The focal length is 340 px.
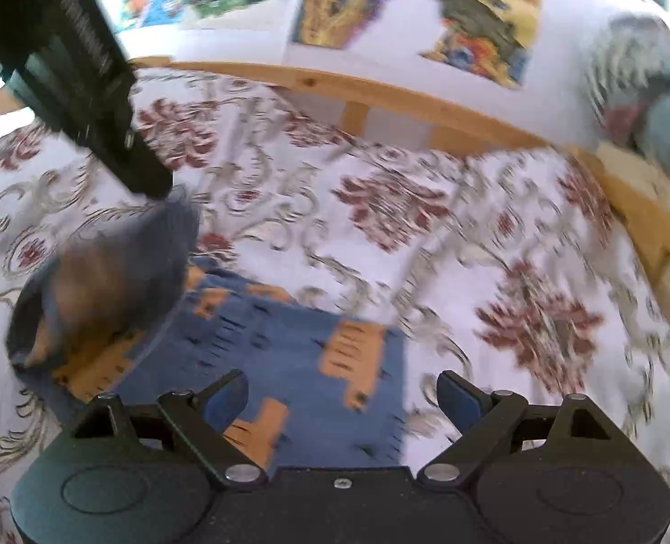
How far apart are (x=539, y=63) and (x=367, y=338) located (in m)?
0.759

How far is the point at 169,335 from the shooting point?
0.765 feet

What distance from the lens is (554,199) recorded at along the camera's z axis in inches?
17.01

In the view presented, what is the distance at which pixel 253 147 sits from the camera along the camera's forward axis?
54.0 cm

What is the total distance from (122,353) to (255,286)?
0.129 metres

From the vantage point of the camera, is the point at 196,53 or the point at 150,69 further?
the point at 196,53

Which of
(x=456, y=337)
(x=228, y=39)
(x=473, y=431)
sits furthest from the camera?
(x=228, y=39)

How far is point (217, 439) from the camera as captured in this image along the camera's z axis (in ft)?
0.211

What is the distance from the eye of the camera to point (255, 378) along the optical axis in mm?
218

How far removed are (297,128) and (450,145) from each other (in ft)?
1.052

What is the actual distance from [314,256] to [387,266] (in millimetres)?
85

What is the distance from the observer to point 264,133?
22.09 inches

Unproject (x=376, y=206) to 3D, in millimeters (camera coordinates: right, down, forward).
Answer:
(55, -88, 449)

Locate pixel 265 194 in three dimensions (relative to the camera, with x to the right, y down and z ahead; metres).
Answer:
(-0.093, -0.105, 0.441)

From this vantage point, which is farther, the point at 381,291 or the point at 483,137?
the point at 483,137

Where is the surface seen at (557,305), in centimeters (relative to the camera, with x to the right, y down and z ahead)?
(25.2, 3.4, 32.3)

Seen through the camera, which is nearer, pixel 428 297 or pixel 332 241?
pixel 428 297

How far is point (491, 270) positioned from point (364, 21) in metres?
0.610

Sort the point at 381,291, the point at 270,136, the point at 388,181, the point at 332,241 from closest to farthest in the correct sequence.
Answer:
the point at 381,291
the point at 332,241
the point at 388,181
the point at 270,136

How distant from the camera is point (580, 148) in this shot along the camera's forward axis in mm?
579

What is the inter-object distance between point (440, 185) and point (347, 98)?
0.973 feet

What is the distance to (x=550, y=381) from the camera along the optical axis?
251mm

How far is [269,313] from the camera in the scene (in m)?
0.265
